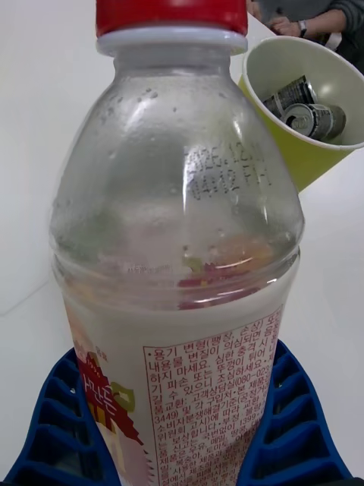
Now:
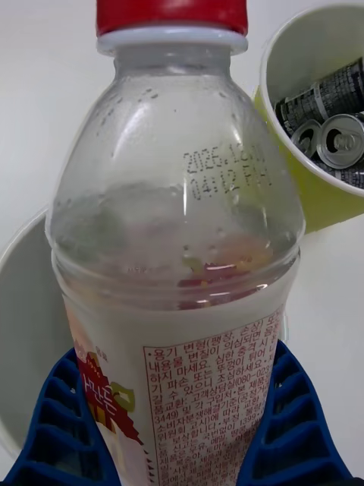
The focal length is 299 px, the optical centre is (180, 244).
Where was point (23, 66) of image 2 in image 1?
[35, 77]
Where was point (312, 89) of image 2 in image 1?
[272, 96]
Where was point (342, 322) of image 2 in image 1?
[307, 282]
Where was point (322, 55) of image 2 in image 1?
[278, 72]
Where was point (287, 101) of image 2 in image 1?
hidden
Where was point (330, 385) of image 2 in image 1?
[303, 332]
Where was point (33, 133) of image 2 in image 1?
[44, 127]
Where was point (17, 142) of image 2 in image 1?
[29, 133]
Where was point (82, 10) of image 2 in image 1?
[85, 42]
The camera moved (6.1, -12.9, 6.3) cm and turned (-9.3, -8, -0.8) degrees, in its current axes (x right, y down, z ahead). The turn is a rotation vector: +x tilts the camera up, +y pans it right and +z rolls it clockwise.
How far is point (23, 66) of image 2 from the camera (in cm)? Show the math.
Same point in image 1: (35, 77)
Lens distortion: small
Corrected for the turn = (35, 77) rotated by (9.3, 8, 0.8) degrees = (74, 17)
Shift in x = 74 - 23 = 51 px
Pixels from centre = 74 - 180 = -106 px
Depth = (focal length * move right - pixels from centre * move ahead) / shift = (299 * 6.1 - (-106) * 6.3) / 51 = (1823.9 - (-667.8)) / 51 = 2491.7 / 51 = 48.9 cm
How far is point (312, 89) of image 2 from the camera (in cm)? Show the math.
Same point in image 1: (272, 96)
Lens distortion: small
Corrected for the turn = (272, 96) rotated by (9.3, 8, 0.8) degrees = (336, 20)
Shift in y = 20 - 89 = -69 px
Pixels from centre = 20 - 244 = -224 px
Depth = (focal length * move down - pixels from centre * move ahead) / shift = (299 * (-12.9) - (-224) * 6.3) / (-69) = (-3857.1 - (-1411.2)) / (-69) = -2445.9 / (-69) = 35.4 cm
